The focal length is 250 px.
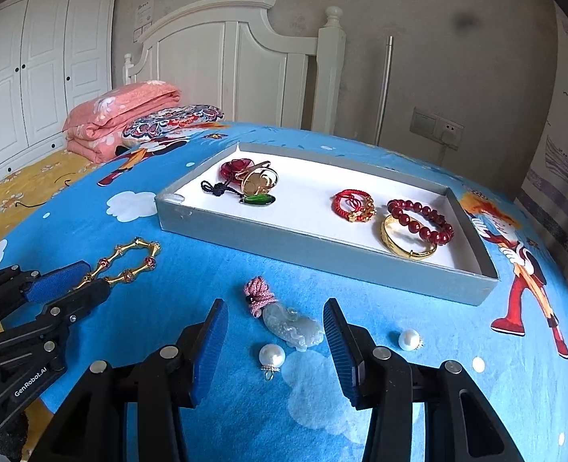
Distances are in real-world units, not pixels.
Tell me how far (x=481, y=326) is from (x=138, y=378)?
0.222 metres

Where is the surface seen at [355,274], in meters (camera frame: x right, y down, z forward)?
(0.052, 0.031, 0.172)

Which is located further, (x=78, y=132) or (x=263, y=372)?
(x=78, y=132)

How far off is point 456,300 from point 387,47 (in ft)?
2.371

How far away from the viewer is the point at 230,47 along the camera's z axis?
0.815 meters

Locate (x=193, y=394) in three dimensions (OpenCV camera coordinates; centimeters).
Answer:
(-2.8, 5.0, 6.0)

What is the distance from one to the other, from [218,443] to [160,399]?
6.1 cm

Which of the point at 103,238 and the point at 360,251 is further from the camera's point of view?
the point at 103,238

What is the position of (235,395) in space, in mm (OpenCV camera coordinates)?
(-24, 83, 103)

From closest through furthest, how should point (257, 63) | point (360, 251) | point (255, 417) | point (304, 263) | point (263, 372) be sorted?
point (255, 417), point (263, 372), point (360, 251), point (304, 263), point (257, 63)

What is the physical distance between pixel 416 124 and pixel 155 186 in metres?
0.770

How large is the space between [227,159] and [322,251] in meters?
0.194

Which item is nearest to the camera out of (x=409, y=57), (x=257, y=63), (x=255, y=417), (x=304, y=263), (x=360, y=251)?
(x=255, y=417)

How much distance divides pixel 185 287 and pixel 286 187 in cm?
16.3

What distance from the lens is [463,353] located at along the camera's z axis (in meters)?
0.122

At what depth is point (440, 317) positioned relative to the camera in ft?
0.486

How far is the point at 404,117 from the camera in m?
0.683

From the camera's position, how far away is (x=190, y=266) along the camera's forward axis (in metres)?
0.175

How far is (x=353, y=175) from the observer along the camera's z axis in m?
0.295

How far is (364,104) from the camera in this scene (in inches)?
28.94

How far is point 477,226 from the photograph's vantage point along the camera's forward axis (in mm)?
264

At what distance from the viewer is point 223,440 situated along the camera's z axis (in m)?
0.082

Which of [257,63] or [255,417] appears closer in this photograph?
[255,417]
